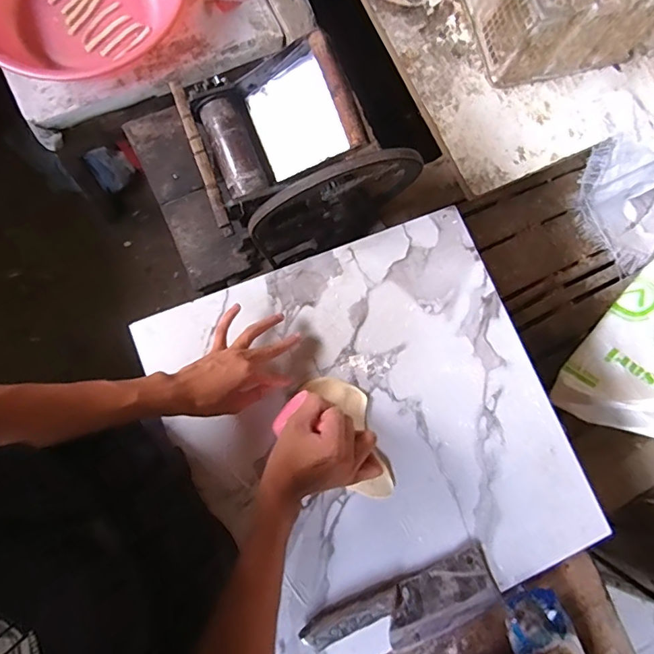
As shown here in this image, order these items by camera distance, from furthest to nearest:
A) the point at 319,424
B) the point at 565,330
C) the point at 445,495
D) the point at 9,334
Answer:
the point at 9,334
the point at 565,330
the point at 445,495
the point at 319,424

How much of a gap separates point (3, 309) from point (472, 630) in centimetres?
140.2

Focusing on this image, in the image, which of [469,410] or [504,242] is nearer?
[469,410]

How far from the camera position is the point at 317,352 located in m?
0.660

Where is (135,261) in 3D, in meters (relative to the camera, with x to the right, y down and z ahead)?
(-0.589, -0.202, 1.442)

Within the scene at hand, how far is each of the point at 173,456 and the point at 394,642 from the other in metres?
0.353

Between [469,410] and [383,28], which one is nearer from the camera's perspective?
[469,410]

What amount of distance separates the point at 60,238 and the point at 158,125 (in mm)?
700

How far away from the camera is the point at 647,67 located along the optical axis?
1076 mm

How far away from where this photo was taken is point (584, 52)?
1008mm

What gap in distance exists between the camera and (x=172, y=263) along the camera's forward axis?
4.781ft

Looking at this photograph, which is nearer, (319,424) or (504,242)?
(319,424)

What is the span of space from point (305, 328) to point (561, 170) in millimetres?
900

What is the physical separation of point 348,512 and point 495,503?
199 mm

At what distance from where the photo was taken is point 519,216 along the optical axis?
1.165 m

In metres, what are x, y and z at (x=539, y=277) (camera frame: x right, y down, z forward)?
(0.497, -0.120, 1.165)

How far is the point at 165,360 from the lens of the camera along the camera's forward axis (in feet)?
2.074

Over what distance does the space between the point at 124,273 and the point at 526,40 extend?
1.195 metres

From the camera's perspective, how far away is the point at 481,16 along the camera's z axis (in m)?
0.987

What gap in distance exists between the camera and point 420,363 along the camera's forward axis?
2.236ft

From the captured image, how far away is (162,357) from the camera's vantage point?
2.074 ft

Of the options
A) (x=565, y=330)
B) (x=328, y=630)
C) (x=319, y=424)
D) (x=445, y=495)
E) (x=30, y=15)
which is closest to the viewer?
(x=319, y=424)

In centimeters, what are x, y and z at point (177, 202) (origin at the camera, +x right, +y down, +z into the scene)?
(-28.4, -23.6, 88.3)
